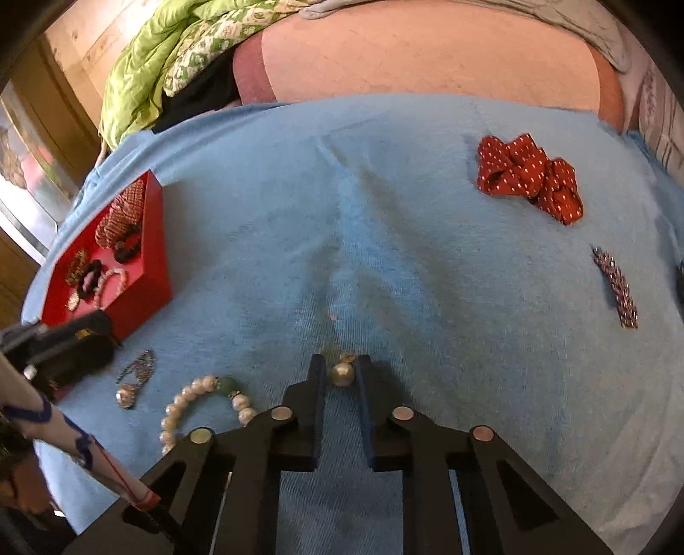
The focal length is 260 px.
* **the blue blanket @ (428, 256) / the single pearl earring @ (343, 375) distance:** 8.3 centimeters
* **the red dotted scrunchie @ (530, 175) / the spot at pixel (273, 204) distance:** 19.8 centimeters
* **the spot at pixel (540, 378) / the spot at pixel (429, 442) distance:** 8.2 centimeters
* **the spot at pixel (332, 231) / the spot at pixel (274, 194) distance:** 7.7 centimeters
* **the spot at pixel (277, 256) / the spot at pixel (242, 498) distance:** 14.8 centimeters
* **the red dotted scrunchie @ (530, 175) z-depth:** 12.7 centimeters
